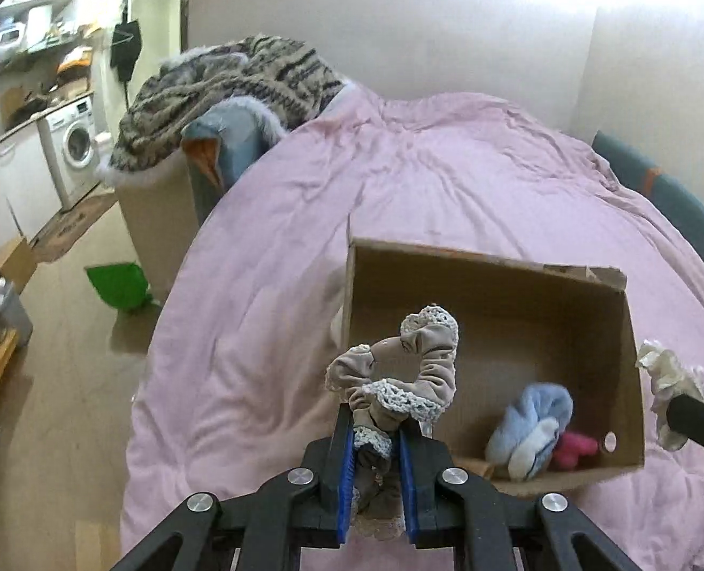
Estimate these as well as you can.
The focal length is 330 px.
At which pixel can you see a patterned blanket, and how far away, in centimetres? Not visible? Then just say None. (230, 90), 55.2 cm
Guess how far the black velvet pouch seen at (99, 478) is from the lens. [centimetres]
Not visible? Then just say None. None
Ranking the spot at (517, 99) and the spot at (558, 220) by distance from the camera, which comes out farther? The spot at (517, 99)
i need the depth for the spot at (275, 143)
[centimetres] Around 66.0 cm
